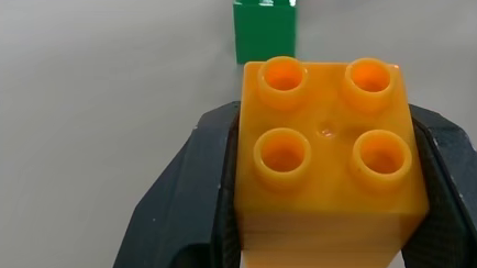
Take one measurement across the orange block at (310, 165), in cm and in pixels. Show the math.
Physical span ≈ 3.2 cm
Opposite edges: (237, 164), (420, 167)
Apparent span = √((420 - 237)² + (167 - 164)²) = 183 px
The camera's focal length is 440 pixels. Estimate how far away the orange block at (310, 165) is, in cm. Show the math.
Distance from the camera = focal length · physical span / apparent span = 440 · 3.2 / 183 = 7.7 cm
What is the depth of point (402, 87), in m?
0.086
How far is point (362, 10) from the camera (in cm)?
26.6
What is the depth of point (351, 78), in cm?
8.2
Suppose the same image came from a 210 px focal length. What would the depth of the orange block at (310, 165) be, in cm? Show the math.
Distance from the camera = focal length · physical span / apparent span = 210 · 3.2 / 183 = 3.7 cm
